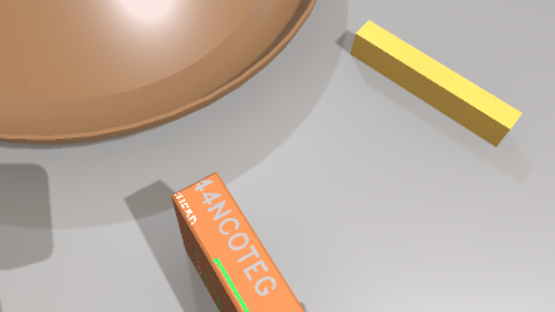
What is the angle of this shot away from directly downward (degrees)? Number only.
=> 28
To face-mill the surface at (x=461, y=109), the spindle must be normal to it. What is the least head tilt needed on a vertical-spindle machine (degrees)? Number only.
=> 89
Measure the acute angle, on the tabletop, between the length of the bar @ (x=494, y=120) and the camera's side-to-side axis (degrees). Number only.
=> 39
